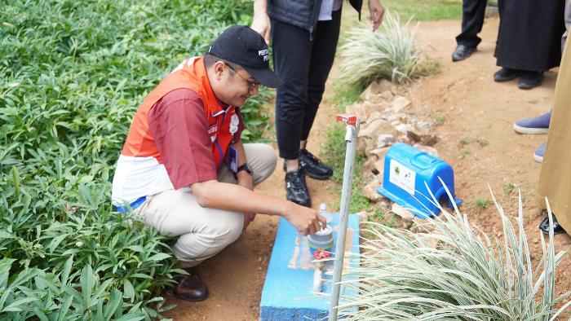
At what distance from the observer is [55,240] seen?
243cm

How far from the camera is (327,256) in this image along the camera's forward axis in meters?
2.71

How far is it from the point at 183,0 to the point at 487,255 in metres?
4.45

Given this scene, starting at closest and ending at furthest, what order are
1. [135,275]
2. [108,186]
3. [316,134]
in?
[135,275] < [108,186] < [316,134]

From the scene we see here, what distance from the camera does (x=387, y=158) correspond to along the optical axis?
10.7 feet

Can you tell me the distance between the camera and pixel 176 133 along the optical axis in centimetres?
237

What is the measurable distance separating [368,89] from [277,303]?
2.79 meters

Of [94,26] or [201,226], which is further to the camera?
[94,26]

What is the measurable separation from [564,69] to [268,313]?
5.45ft

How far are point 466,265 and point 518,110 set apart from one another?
2.13 m

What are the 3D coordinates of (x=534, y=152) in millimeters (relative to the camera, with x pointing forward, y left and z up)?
(3338, -1421, 44)

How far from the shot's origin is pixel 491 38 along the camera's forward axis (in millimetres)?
5562

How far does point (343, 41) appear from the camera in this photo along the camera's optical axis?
5953mm

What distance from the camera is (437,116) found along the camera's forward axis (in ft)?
13.8

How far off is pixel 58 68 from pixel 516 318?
3.52m

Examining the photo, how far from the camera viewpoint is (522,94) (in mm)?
4012

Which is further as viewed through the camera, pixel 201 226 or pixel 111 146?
pixel 111 146

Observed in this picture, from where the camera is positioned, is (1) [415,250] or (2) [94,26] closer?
(1) [415,250]

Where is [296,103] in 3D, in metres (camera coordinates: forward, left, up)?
(3.17, -0.06, 0.31)

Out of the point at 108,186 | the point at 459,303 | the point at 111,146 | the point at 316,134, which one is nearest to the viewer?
the point at 459,303

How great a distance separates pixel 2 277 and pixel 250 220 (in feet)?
4.04

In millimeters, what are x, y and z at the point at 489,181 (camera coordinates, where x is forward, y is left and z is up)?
(3283, -1146, -117)

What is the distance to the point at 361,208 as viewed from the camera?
3.41 metres
